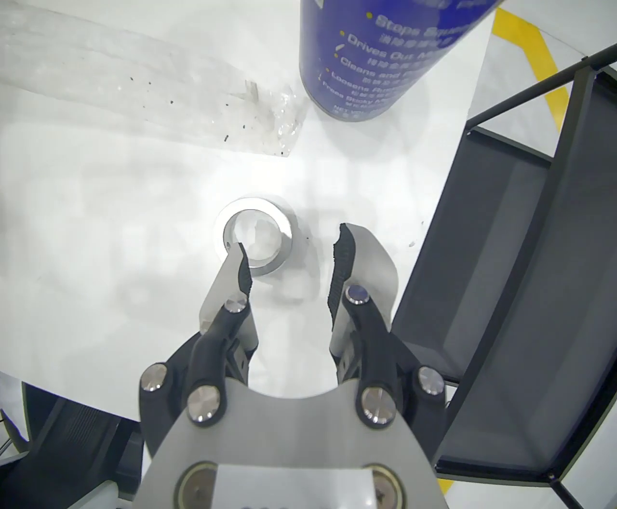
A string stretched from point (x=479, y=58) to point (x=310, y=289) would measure 18.1 cm.
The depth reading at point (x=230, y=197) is 14.6 cm.
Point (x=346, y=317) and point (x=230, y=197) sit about 10.5 cm from each other.
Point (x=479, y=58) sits 12.7 cm from the camera.
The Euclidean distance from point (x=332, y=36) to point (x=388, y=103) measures 5.2 cm.
